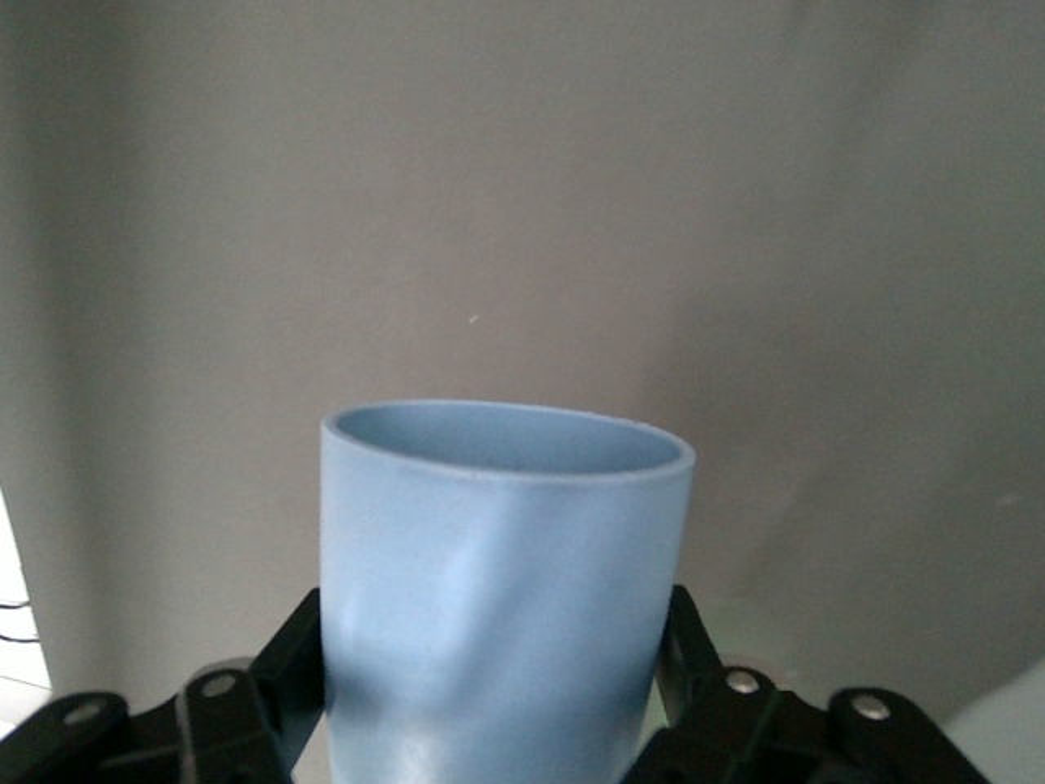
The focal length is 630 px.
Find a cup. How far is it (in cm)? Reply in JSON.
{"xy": [498, 538], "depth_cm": 10.2}
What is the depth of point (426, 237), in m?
0.518
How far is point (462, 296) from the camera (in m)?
0.543
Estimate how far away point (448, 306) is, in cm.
55.0
